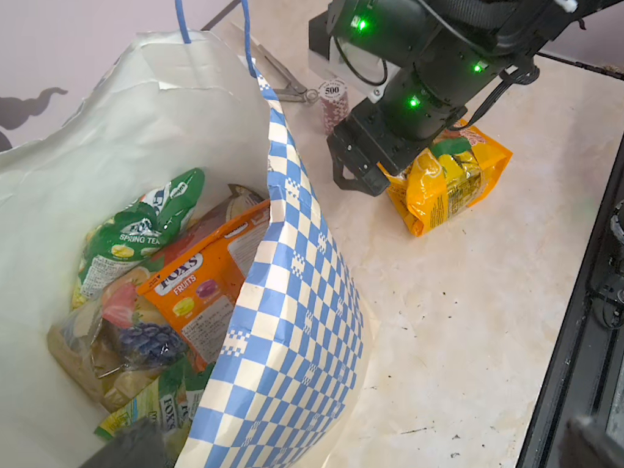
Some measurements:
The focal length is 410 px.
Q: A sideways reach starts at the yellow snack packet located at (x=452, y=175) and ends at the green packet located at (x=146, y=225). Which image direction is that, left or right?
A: left
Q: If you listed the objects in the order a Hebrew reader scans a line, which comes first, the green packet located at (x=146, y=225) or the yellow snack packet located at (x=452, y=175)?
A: the yellow snack packet
